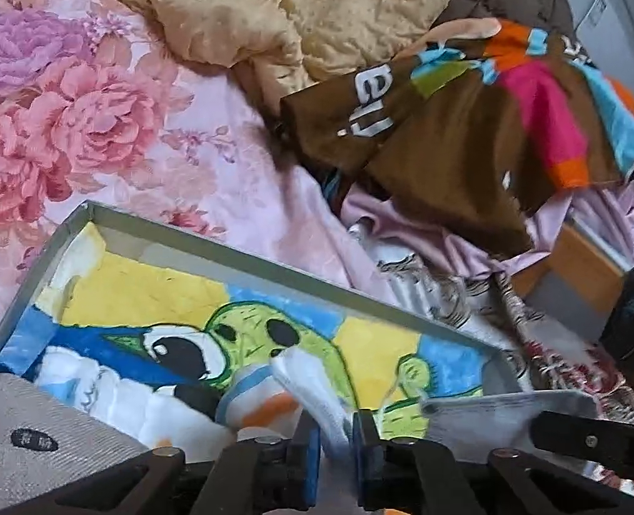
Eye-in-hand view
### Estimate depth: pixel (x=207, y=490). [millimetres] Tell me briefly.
The range from the camera to pixel (x=207, y=490) is 77 millimetres.

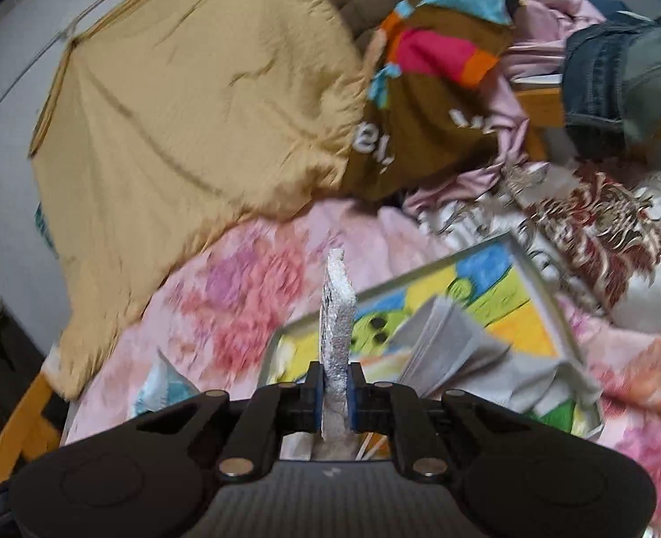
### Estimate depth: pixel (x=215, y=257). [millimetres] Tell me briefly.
The range from the camera to pixel (x=215, y=257) is 702 millimetres.

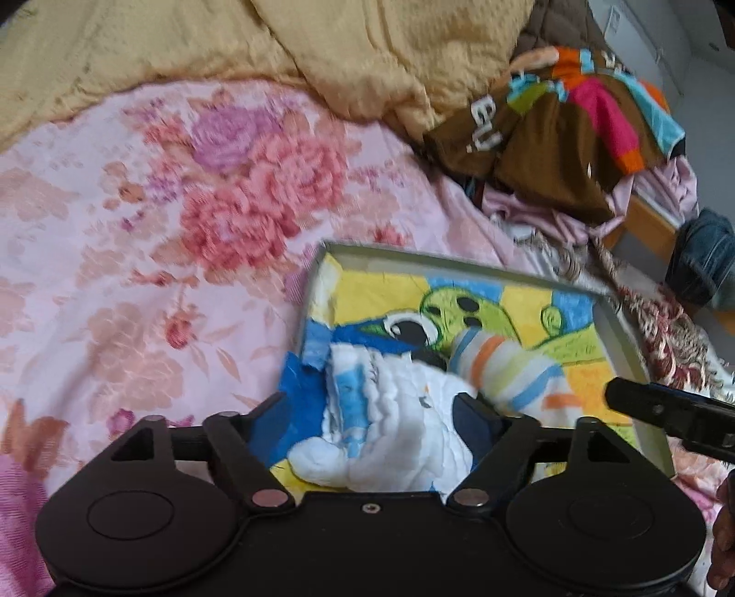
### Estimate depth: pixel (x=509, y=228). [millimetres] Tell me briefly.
The range from the camera to pixel (x=509, y=228) is 484 millimetres.

